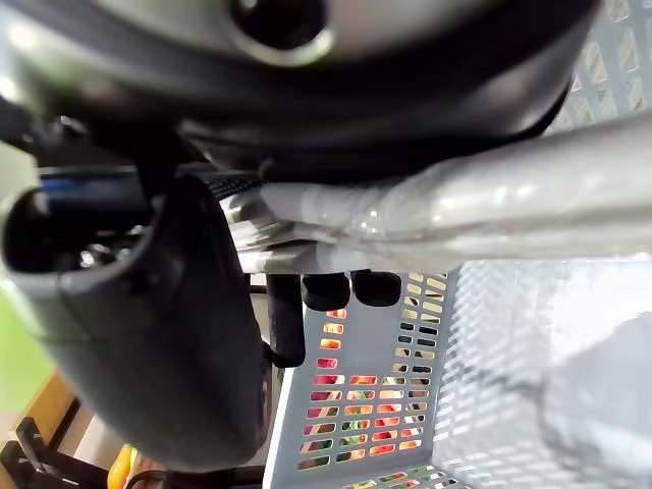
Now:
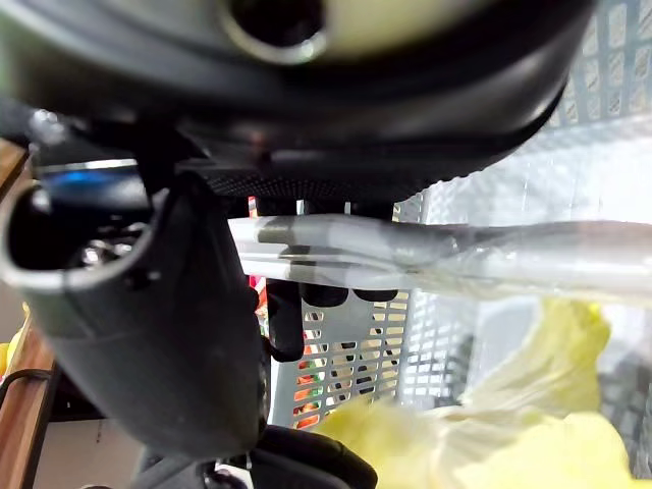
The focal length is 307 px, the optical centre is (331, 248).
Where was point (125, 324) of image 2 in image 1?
on the gripper
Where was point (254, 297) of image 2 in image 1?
on the gripper
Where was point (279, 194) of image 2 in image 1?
moved
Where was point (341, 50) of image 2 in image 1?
moved
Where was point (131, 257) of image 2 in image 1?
on the gripper
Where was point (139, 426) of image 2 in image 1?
on the gripper
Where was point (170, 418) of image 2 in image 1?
on the gripper
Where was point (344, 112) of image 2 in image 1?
on the gripper
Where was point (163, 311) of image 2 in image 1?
on the gripper
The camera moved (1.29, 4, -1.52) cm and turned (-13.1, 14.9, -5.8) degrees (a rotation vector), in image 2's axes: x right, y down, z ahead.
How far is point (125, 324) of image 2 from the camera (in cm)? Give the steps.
Same point in image 1: it moves with the camera, so can't triangulate
Depth ≈ 4.6 cm
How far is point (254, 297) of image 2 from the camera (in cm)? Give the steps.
Same point in image 1: it moves with the camera, so can't triangulate
Depth ≈ 7.2 cm
